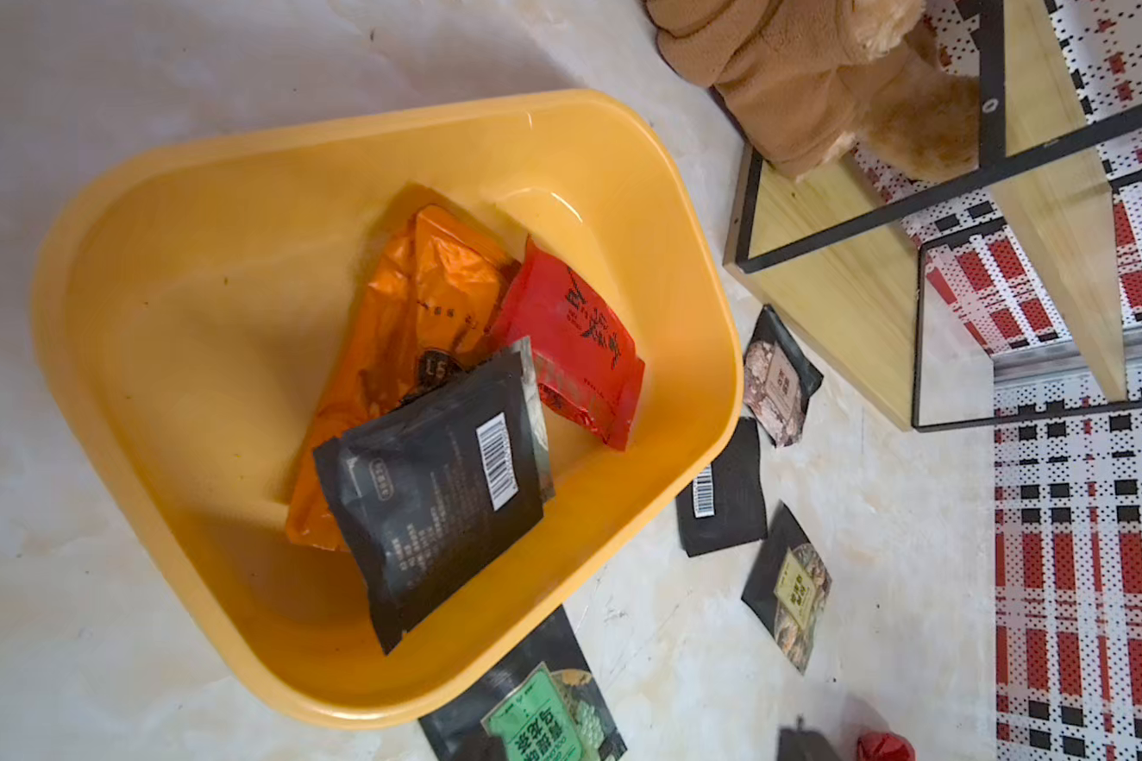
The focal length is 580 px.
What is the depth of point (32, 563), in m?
0.169
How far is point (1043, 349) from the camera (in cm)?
79.6
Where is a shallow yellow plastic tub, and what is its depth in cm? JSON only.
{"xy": [208, 258], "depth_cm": 19.7}
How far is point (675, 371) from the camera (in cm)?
32.5
